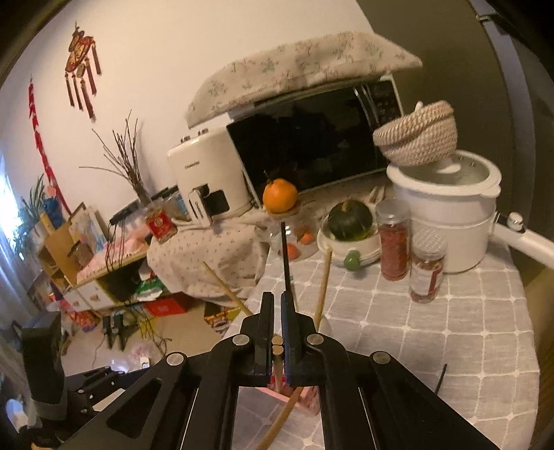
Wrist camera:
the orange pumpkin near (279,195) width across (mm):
73
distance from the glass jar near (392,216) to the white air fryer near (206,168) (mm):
510
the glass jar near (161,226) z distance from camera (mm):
700
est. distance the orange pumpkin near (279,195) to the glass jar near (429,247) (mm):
307
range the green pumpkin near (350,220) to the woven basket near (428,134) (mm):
231
